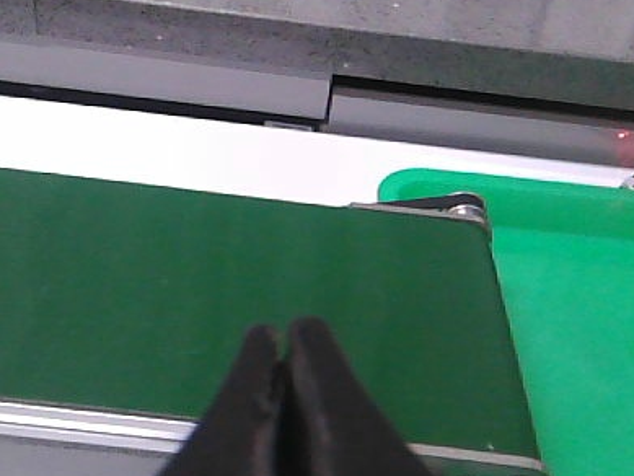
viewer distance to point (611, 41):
59.2 cm
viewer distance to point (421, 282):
40.3 cm
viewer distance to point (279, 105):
60.8 cm
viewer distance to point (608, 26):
61.0 cm
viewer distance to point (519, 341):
47.8 cm
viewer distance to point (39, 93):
60.8 cm
